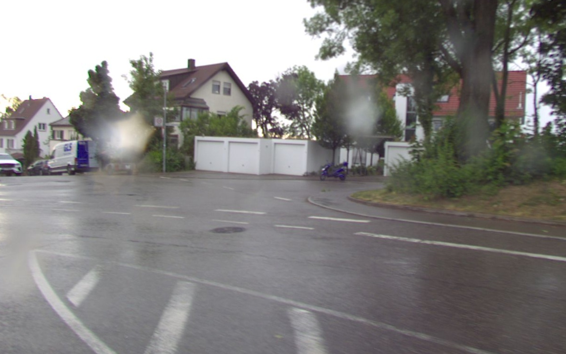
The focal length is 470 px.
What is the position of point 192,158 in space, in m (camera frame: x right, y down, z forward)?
(-7.87, -1.57, 41.47)

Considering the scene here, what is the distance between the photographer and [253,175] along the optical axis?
34.7m

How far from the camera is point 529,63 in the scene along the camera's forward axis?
26.1 metres

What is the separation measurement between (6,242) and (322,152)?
96.3ft

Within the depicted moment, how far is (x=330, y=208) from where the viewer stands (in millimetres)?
12767

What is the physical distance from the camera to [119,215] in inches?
485

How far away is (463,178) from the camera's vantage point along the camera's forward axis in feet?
38.2

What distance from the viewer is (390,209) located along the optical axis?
12.2 metres

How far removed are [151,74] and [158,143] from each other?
5.32 meters

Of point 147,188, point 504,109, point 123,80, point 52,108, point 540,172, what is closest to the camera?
point 540,172

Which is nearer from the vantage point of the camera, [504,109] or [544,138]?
[544,138]

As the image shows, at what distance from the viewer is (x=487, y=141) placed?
44.6ft

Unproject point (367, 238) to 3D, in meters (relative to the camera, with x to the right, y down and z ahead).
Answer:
(1.48, 1.04, 8.16)

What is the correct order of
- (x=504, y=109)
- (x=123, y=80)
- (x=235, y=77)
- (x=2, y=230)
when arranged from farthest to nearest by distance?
(x=235, y=77) → (x=123, y=80) → (x=504, y=109) → (x=2, y=230)

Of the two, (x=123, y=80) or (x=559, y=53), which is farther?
(x=123, y=80)

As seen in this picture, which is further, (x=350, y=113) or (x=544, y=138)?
(x=350, y=113)

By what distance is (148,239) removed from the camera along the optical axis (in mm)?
8644

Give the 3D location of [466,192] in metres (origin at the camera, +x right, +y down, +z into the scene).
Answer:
(4.58, 0.37, 11.60)

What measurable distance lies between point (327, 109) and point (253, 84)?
63.1ft

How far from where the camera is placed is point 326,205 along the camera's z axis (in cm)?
1382

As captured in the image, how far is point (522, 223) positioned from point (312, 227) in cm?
426

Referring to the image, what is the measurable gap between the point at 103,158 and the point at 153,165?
4.08 m

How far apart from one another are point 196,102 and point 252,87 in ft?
23.3
